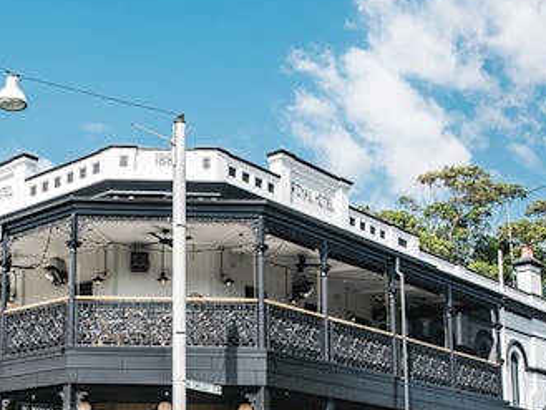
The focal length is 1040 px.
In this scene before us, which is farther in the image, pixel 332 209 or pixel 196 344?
pixel 332 209

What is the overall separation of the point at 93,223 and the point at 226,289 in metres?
4.31

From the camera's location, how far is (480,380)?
89.8ft

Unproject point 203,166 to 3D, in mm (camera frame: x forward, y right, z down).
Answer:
(22479, -1504, -815)

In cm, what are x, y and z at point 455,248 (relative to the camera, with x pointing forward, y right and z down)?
(4939, 842, 206)

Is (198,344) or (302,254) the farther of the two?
(302,254)

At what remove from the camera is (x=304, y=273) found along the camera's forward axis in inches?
1039

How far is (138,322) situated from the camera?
20346 mm

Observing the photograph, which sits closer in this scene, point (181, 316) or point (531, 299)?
point (181, 316)

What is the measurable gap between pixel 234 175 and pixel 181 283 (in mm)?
5076

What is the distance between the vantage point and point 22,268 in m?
25.5

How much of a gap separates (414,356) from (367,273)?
2.70m

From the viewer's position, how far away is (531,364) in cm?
3494

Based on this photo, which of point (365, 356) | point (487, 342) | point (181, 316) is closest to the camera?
point (181, 316)

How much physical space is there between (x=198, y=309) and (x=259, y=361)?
1.62 m

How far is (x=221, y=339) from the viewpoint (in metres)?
20.2

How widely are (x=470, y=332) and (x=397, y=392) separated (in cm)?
1040

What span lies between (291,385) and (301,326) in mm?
1487

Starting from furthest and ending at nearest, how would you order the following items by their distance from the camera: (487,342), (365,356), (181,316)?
(487,342), (365,356), (181,316)

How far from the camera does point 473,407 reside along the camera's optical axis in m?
26.4

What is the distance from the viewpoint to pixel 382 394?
75.7ft

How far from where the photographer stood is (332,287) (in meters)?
28.6

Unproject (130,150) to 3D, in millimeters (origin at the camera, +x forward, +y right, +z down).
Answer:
(22758, -3124, -1199)
